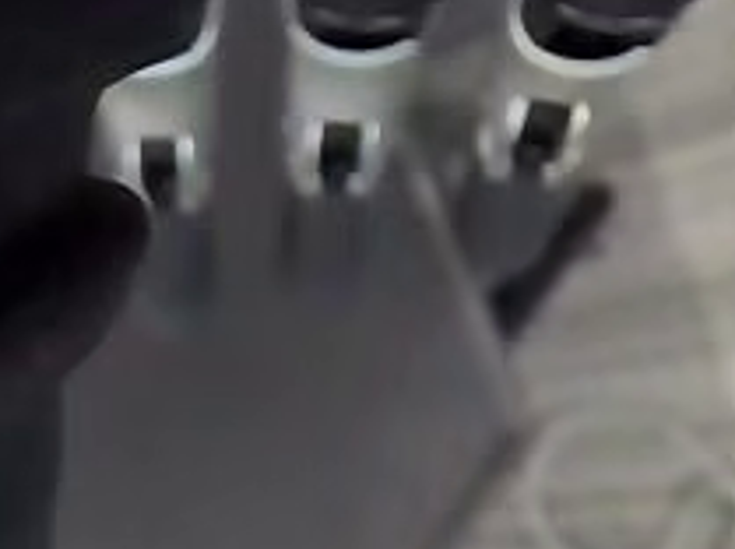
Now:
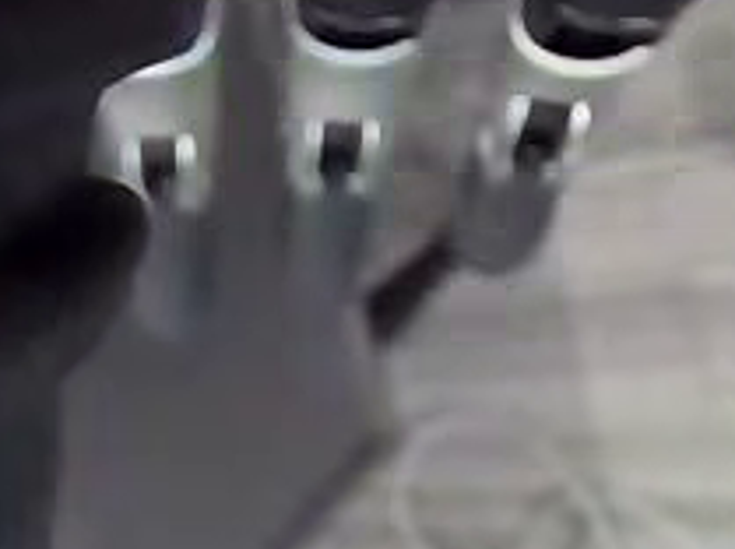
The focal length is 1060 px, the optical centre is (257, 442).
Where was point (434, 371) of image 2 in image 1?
[562, 365]
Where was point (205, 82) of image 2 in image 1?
on the gripper
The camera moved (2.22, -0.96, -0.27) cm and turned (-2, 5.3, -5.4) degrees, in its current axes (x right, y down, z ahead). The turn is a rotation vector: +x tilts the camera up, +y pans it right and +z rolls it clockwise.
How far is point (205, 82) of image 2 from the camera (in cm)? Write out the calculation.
Same point in image 1: it moves with the camera, so can't triangulate
Depth: about 14.8 cm
